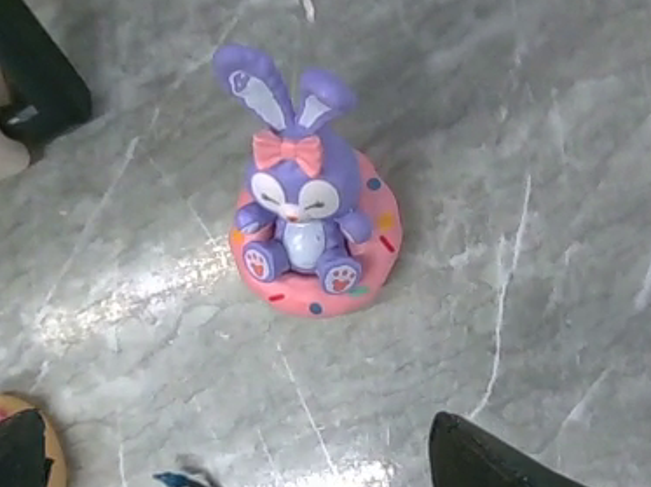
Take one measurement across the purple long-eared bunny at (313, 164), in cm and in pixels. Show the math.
Real size ≈ 3.5 cm
Edge pixels: (246, 174), (357, 159)
Size in the image = √((357 − 246)² + (174 − 159)²) = 112 px
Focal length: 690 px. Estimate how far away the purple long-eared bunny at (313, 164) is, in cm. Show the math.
Depth = focal length × real size / size in the image = 690 × 3.5 / 112 = 21.6 cm
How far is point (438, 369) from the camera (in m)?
0.252
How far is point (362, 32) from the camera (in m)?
0.244
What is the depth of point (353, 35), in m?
0.245
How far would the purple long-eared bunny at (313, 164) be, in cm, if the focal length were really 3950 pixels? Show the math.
Depth = focal length × real size / size in the image = 3950 × 3.5 / 112 = 123.4 cm
